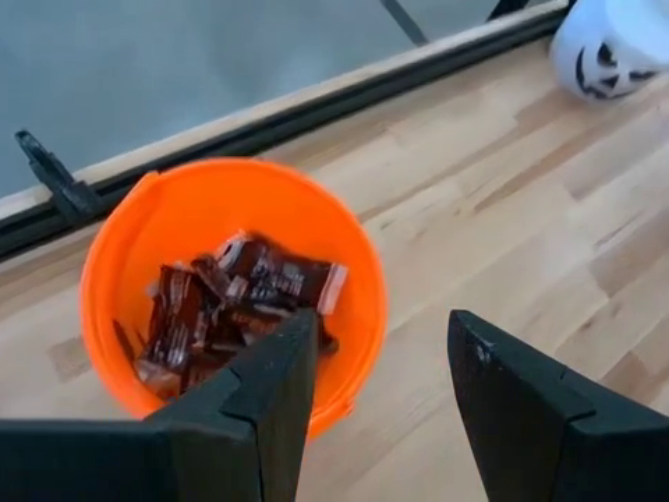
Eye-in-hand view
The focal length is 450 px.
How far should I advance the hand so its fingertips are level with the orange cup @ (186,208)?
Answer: Approx. 157 mm.
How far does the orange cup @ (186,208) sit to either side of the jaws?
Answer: About 103 mm left, I think.
